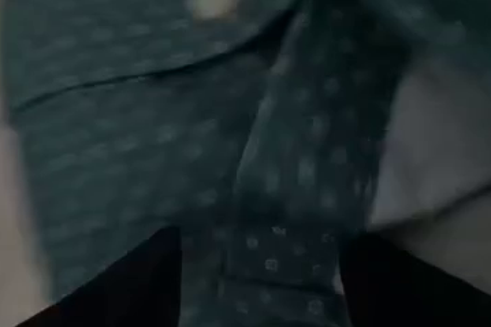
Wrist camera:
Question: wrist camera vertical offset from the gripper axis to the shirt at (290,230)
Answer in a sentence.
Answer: I'd say 0.1 centimetres up.

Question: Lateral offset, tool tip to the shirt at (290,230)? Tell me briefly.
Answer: 0.9 centimetres right, roughly.

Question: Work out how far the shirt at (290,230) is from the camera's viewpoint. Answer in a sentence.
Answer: It's about 11.5 centimetres away.

